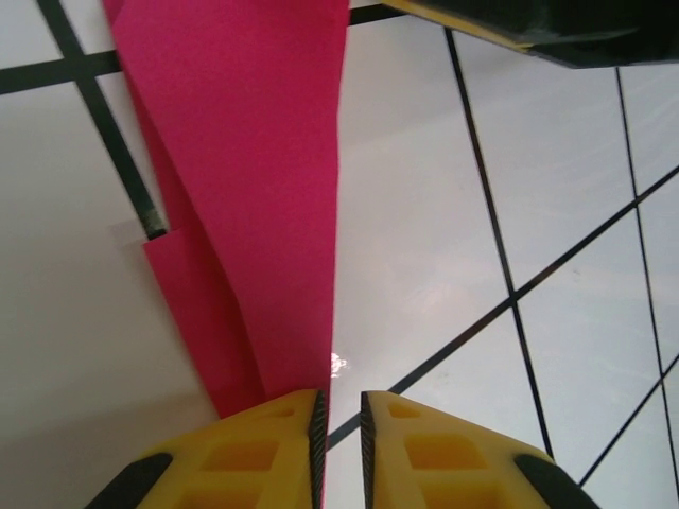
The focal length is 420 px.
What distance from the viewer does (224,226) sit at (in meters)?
0.090

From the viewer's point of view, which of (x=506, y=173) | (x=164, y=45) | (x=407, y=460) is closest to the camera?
(x=407, y=460)

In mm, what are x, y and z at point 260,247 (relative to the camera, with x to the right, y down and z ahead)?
(-17, -2, 94)

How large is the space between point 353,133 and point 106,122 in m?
0.058

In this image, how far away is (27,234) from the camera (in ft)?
0.243

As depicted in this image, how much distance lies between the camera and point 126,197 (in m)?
0.082

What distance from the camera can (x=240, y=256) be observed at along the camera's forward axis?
9.2 centimetres

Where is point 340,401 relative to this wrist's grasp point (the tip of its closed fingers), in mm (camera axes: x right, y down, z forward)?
(-1, 5, 19)

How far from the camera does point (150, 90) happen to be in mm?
82

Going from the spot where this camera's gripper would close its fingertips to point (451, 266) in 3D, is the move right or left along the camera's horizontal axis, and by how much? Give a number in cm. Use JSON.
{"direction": "right", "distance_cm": 3.4}

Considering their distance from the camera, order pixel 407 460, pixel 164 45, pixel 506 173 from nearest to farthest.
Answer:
pixel 407 460
pixel 164 45
pixel 506 173

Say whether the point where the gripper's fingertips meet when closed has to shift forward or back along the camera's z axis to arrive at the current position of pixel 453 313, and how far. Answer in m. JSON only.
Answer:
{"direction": "forward", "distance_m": 0.040}

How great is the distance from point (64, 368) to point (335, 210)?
6.6 cm

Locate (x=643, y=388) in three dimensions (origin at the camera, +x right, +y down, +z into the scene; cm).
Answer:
(15.6, 6.7, 21.1)

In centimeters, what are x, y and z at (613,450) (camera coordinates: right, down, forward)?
(13.1, 9.2, 19.7)

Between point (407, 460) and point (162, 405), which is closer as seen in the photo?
point (407, 460)

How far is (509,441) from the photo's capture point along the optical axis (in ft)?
0.218

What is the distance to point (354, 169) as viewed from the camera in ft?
0.363

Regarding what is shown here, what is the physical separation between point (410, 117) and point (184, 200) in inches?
2.68

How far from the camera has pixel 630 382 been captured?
20.3 centimetres

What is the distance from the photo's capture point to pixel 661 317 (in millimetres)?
218

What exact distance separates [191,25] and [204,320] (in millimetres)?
61

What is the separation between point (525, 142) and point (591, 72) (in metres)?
0.054

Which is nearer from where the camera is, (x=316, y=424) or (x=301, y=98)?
(x=316, y=424)

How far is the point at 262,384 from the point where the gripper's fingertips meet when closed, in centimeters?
2.0

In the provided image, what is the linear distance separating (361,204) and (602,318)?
13.9 cm
